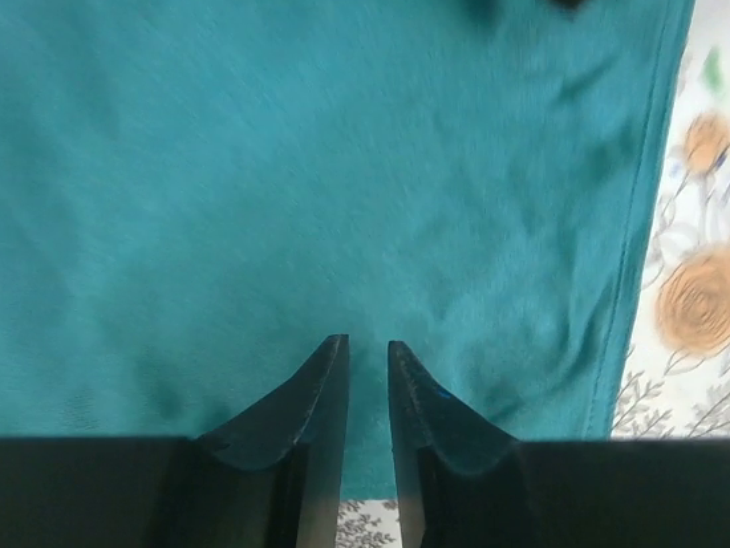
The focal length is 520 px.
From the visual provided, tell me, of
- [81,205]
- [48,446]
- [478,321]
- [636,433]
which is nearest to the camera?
[48,446]

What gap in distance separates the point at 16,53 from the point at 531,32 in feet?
0.464

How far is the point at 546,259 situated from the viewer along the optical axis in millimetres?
171

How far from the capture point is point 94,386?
0.154 meters

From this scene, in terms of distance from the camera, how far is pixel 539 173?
16.5 cm

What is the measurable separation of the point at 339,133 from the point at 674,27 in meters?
0.111

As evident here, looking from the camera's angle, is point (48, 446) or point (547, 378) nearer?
point (48, 446)

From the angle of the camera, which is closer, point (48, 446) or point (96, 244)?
point (48, 446)

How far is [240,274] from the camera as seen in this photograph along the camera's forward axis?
6.11 inches

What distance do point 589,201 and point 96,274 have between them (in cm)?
15.4

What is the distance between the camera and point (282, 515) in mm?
50

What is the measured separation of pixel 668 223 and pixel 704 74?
49 millimetres

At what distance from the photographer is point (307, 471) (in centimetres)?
6.1

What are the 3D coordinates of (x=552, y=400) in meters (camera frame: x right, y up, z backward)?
(0.066, -0.044, -0.181)

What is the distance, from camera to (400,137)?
15.6 cm

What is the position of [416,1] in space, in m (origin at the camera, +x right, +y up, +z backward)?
(0.015, 0.077, -0.149)

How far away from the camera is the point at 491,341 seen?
0.174m

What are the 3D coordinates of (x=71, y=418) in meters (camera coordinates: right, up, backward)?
(-0.088, -0.043, -0.155)

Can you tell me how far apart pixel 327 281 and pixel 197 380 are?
5.0 cm

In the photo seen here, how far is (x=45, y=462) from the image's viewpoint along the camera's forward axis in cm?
3.3

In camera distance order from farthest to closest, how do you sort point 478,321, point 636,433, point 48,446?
point 636,433, point 478,321, point 48,446

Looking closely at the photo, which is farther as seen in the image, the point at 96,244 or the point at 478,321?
the point at 478,321

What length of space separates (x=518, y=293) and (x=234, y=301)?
9.1 centimetres
